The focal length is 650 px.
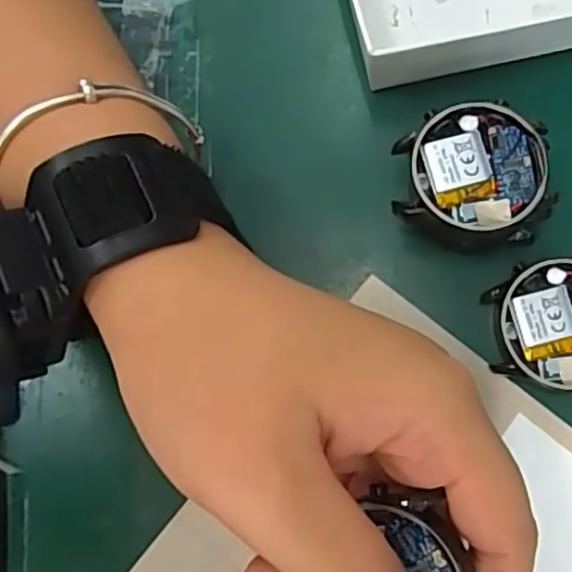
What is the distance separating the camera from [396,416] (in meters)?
0.15

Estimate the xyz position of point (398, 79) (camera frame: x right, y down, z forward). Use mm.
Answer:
(43, -78, 236)

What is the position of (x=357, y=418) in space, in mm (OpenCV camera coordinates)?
(17, 30, 146)

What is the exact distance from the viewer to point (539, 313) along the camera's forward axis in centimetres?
21.3

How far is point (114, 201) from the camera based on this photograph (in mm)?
167

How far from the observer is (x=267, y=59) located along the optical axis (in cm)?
25.3

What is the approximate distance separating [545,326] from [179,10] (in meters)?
0.19

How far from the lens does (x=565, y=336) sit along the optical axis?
0.690ft

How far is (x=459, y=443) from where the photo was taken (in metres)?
0.15

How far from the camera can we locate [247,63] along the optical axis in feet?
0.83

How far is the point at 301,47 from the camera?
25.2 cm

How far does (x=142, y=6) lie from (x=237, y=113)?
0.203 ft

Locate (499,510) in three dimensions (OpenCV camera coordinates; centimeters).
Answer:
(5.1, 5.3, 14.9)

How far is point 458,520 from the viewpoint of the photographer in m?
0.15

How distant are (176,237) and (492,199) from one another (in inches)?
4.08

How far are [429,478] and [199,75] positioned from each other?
0.18m
